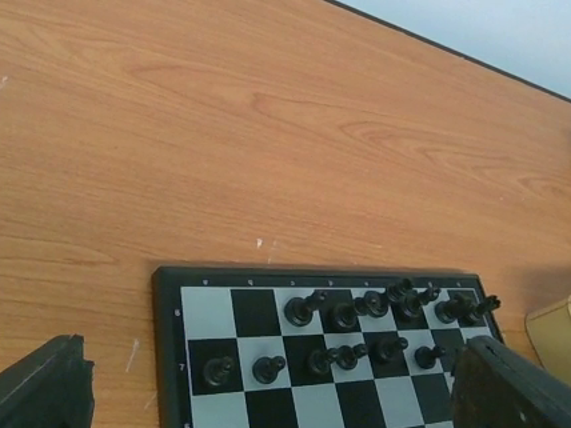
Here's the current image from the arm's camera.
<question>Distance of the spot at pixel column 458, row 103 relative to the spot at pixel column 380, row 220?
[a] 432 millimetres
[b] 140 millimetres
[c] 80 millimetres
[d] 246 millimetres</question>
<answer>[d] 246 millimetres</answer>
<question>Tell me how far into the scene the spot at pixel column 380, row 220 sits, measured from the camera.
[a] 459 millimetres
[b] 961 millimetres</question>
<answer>[a] 459 millimetres</answer>
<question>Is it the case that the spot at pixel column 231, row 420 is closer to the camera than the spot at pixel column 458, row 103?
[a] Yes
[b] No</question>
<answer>[a] Yes</answer>
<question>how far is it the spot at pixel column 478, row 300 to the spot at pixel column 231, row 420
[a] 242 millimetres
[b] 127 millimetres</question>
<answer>[a] 242 millimetres</answer>
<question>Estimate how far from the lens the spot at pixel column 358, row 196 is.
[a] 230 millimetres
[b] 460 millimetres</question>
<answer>[b] 460 millimetres</answer>
